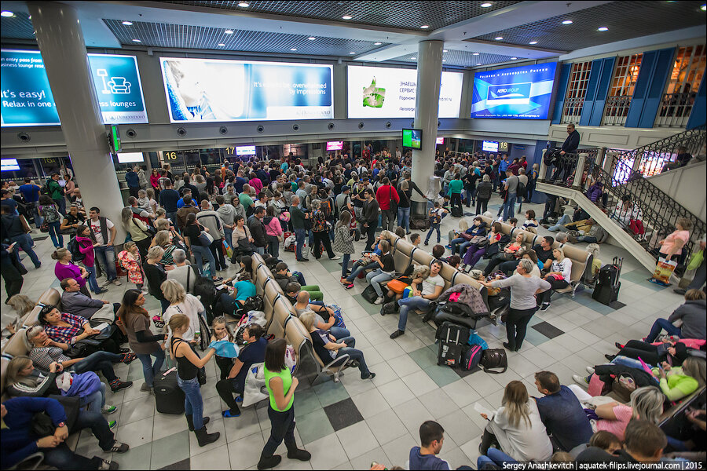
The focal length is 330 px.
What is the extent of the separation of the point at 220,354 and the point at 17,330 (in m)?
2.10

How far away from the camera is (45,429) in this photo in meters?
2.93

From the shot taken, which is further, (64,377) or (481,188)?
(481,188)

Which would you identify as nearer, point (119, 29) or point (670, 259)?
point (670, 259)

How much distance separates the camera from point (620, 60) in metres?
4.80

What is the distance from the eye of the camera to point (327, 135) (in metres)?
15.1

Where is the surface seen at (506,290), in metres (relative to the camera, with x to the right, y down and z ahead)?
(2.69, 0.96, 5.83)

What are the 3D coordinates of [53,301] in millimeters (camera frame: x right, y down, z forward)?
(-4079, 893, 4508)

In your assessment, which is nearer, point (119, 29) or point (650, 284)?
point (650, 284)

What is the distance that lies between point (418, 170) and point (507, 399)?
27.7ft

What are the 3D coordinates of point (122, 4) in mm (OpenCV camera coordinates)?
(-3809, -3809, 5453)

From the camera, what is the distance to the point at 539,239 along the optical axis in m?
6.80

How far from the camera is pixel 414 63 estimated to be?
51.3ft

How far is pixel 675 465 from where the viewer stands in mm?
2641

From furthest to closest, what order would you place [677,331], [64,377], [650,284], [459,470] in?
[650,284] → [677,331] → [64,377] → [459,470]

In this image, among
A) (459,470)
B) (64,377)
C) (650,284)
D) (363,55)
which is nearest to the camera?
(459,470)

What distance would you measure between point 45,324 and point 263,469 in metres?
3.33

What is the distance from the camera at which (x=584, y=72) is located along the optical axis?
1208cm

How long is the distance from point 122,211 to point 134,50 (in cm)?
748

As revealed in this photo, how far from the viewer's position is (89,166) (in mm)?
6008

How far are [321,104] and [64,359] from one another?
41.9 ft

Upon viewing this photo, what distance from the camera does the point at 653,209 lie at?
3422 mm

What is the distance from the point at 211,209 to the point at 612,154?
10.1m
